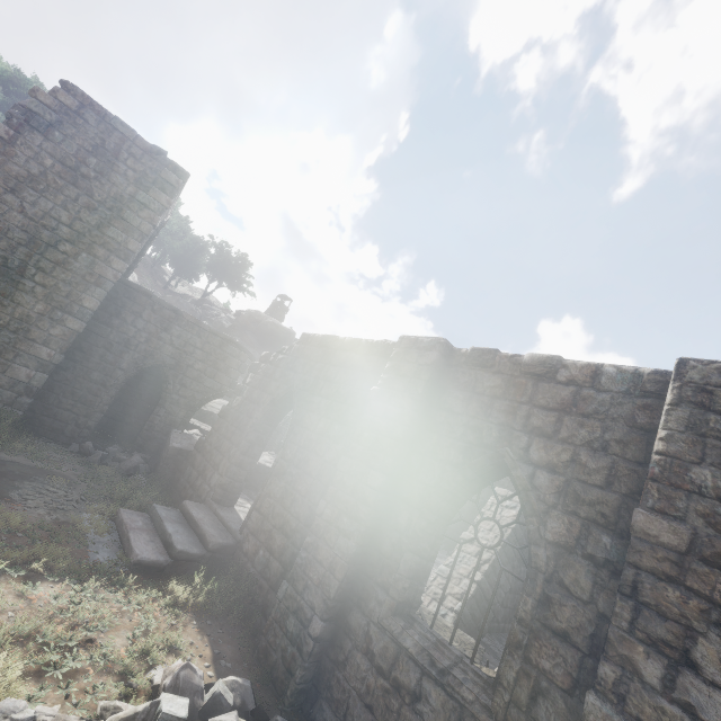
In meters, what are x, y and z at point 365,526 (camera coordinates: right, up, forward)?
(0.09, -3.04, 6.59)

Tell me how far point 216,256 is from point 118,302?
58.2 metres

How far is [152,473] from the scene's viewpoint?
13.0 metres

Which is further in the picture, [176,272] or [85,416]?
[176,272]

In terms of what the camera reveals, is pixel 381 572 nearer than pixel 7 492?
Yes

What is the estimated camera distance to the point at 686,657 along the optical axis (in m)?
3.50

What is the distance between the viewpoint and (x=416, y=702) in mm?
5070

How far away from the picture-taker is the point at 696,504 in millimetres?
3949

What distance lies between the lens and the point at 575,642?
432 cm

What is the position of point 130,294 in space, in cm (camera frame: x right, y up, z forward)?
(-888, 254, 1390)

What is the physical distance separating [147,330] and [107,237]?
3585mm

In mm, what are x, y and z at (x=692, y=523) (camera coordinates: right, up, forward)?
(3591, -1762, 3902)

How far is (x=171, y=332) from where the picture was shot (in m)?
14.8

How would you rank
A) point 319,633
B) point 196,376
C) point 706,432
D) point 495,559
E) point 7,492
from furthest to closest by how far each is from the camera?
point 196,376 > point 495,559 > point 7,492 > point 319,633 > point 706,432

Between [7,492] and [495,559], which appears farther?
[495,559]

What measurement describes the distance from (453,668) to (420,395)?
13.8 feet

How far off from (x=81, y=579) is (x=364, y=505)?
17.6 feet

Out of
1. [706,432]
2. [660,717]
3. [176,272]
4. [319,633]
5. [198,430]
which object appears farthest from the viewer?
[176,272]

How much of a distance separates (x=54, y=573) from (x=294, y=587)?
426cm

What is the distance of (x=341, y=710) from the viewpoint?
5.65 meters

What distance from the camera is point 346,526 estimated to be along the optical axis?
6.82 m

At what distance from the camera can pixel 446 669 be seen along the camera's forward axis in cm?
505

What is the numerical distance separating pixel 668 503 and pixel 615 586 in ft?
3.92
